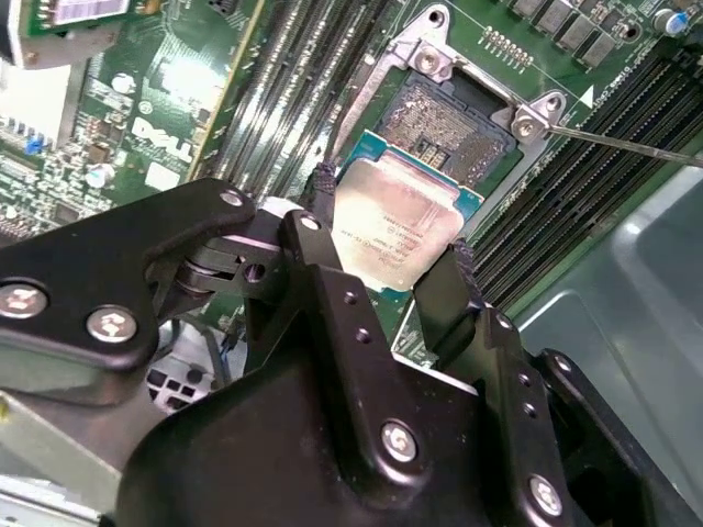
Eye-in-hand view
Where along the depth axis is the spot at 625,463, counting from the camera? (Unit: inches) 3.4 inches
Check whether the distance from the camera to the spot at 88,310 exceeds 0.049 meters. yes
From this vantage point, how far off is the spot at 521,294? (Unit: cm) 21.7 centimeters
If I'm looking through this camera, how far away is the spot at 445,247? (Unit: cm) 14.9 centimeters
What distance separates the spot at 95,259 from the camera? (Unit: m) 0.069 meters
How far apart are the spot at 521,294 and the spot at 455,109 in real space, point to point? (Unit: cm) 10.1 centimeters
